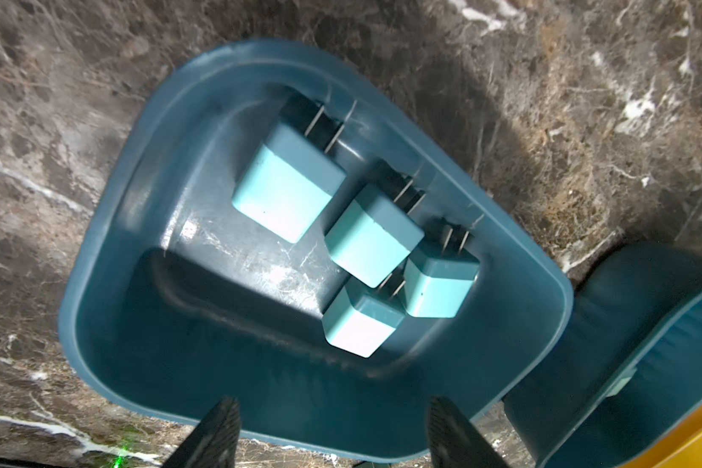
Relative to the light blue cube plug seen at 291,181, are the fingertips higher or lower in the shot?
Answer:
lower
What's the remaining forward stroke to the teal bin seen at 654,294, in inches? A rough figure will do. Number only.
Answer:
4
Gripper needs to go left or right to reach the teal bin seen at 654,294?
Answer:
right
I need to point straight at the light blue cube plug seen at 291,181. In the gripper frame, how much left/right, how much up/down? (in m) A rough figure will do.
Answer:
left 0.02, up 0.05
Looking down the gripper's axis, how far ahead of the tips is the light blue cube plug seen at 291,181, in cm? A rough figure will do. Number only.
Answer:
7
